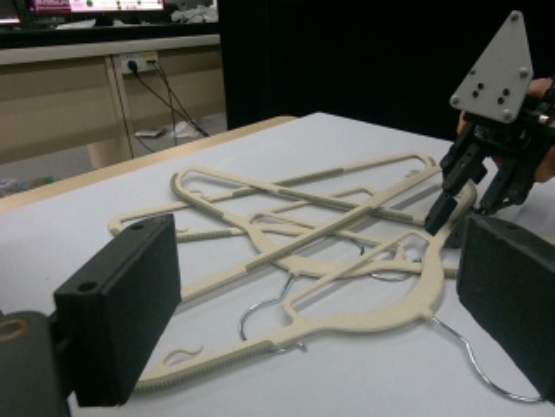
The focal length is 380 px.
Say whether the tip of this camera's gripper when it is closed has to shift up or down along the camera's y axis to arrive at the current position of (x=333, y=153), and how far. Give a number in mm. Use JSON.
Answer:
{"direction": "up", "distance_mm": 88}

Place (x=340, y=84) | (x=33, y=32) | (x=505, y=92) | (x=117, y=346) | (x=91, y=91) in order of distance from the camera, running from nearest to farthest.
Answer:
(x=117, y=346), (x=505, y=92), (x=33, y=32), (x=340, y=84), (x=91, y=91)

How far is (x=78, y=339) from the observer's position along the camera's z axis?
0.218ft

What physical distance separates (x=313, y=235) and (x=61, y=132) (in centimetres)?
147.8

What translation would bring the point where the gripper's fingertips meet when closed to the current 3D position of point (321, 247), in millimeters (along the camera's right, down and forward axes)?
(28, 29, 237)

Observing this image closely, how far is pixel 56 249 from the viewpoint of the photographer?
0.360 meters

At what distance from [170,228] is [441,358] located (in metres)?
0.216

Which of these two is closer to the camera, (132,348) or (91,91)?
(132,348)

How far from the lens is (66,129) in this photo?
1.503 metres

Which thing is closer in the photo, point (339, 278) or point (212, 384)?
point (212, 384)

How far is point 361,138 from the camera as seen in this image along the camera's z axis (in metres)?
0.610

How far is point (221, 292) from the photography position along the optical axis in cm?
30.1

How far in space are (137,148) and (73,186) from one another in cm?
124.5

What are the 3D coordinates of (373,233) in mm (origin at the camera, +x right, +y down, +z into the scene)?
(95, 25, 367)

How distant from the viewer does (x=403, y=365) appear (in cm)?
23.5

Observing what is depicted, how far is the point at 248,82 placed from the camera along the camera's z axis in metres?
1.466

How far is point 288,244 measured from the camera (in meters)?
0.344

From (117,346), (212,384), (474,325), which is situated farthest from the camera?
(474,325)

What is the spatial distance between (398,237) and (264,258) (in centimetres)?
13.0

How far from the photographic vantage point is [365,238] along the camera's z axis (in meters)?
0.354

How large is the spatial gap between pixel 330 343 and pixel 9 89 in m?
1.550

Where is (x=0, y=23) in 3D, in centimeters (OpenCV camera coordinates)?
(-115.9, -77.5, 160.6)

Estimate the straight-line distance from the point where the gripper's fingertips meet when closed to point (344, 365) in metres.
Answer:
0.157

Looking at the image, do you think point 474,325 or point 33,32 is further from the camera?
point 33,32

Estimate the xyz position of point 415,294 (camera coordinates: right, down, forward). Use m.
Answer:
(0.107, 0.066, 0.287)

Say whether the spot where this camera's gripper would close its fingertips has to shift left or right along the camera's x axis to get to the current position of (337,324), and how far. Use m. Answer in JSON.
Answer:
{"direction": "right", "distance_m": 0.029}

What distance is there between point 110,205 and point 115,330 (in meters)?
0.398
